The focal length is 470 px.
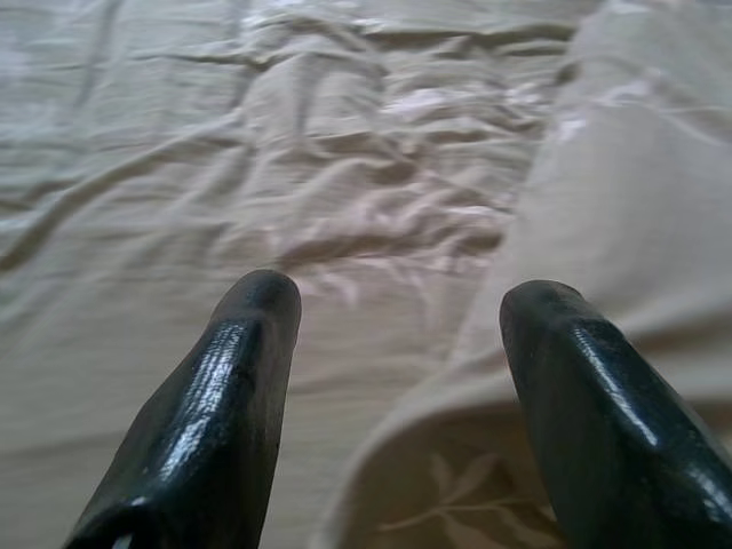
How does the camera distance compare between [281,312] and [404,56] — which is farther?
[404,56]

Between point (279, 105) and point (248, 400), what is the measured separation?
1.320ft

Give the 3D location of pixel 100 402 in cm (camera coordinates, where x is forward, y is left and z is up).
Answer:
(26.5, 15.2, -7.3)

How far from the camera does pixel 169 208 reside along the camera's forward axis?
0.344 meters

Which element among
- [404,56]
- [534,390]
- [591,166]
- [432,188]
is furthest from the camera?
[404,56]

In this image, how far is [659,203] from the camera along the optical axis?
0.267m

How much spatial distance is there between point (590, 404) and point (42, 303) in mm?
328

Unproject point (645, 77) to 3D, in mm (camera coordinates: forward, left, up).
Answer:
(346, -211, 149)

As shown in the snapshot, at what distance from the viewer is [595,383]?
0.216ft

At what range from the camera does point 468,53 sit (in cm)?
50.9

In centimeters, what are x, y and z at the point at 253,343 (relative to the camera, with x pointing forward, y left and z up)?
(7.0, 1.7, -1.0)

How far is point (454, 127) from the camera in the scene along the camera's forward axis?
43.7 cm

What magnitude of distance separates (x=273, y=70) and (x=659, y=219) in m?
0.359

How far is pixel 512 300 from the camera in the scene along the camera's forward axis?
0.330ft

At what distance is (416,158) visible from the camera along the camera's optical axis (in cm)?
40.7

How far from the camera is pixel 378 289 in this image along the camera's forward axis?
32.8 centimetres

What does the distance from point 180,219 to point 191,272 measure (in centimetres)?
4.9

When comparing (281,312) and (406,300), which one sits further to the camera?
(406,300)

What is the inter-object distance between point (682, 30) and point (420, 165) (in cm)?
24.7

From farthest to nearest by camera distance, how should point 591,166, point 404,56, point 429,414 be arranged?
point 404,56
point 591,166
point 429,414

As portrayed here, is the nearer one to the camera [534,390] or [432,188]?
[534,390]

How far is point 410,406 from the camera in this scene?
217mm

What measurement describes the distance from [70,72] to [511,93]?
0.423m
